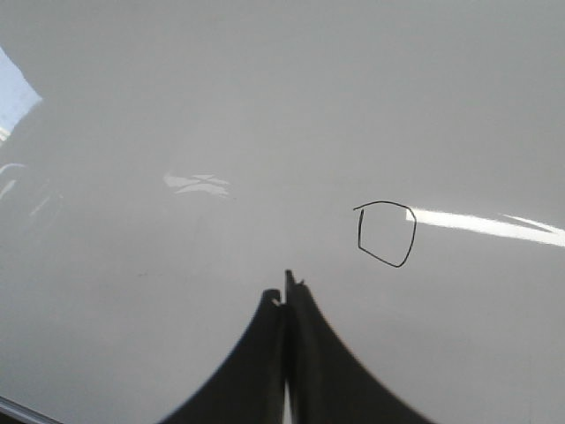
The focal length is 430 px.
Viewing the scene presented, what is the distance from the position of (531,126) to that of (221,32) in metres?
0.34

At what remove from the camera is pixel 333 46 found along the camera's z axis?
0.46m

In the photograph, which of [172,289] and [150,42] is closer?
[172,289]

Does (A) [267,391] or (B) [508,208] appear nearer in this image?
(A) [267,391]

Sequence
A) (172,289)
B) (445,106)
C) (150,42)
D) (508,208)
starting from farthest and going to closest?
1. (150,42)
2. (172,289)
3. (445,106)
4. (508,208)

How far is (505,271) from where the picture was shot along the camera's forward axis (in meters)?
0.38

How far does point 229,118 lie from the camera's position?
0.49 m

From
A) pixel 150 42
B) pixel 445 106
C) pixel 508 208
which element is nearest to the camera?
pixel 508 208

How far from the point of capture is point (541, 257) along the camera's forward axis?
37.2 centimetres

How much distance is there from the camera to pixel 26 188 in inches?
22.55

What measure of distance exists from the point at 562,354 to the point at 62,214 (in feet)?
1.81

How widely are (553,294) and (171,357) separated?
376mm

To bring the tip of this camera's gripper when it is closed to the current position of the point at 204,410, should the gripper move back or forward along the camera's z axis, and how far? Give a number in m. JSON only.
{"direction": "back", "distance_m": 0.053}

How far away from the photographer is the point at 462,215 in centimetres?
39.7

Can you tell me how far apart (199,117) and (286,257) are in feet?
0.63

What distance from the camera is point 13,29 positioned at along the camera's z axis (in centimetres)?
61.7

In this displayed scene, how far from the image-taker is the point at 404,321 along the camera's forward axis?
40.2 cm

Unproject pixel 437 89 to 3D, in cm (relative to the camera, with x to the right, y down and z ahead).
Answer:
(15.1, -10.7, 41.8)

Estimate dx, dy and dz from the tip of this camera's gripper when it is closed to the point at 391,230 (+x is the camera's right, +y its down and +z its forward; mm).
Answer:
(104, -4, 299)

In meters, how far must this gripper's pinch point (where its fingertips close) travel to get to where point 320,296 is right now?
0.32

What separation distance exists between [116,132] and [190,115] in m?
0.10

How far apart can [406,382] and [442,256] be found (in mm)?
118

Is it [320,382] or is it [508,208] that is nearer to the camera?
[320,382]

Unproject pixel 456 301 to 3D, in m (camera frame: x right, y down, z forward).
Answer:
(0.158, 0.089, 0.389)

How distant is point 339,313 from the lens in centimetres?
42.2

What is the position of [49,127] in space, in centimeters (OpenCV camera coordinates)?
(-30.0, -9.7, 57.2)

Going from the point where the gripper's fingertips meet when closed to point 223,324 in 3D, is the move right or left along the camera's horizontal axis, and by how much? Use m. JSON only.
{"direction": "left", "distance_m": 0.062}
